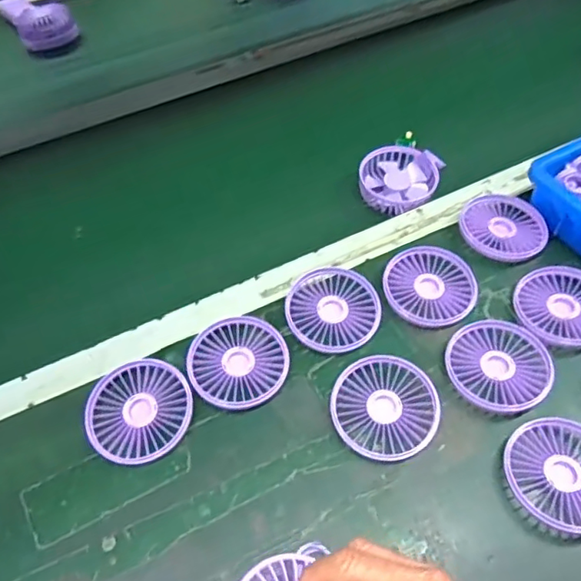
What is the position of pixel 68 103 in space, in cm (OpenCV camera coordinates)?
(-34.1, -28.8, 84.0)

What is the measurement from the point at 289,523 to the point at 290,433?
0.238 feet

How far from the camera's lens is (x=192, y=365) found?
0.480 meters

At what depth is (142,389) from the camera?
0.471 m

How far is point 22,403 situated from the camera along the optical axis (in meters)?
0.485

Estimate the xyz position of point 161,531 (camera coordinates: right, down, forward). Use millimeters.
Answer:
(-99, 184, 417)

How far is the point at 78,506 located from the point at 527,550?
346 millimetres

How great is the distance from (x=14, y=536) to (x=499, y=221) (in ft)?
1.717

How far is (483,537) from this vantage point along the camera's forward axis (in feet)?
1.354

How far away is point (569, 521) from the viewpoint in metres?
0.404

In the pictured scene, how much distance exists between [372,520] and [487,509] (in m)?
0.091

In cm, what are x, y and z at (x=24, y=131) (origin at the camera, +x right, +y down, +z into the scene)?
(-39.3, -23.6, 80.6)

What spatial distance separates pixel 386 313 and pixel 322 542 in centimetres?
21.3

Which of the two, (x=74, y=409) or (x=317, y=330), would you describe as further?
(x=317, y=330)

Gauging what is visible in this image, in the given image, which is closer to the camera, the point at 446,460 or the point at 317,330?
the point at 446,460

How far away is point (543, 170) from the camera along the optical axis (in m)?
0.548

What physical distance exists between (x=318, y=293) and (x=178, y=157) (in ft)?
1.726

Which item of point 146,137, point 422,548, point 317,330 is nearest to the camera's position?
point 422,548

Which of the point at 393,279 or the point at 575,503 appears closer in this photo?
the point at 575,503

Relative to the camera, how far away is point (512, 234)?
0.563 meters

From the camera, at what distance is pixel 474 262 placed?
55.9 centimetres

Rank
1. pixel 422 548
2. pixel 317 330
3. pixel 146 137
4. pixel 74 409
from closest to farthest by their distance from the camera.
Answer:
pixel 422 548, pixel 74 409, pixel 317 330, pixel 146 137

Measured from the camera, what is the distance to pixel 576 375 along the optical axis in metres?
0.485
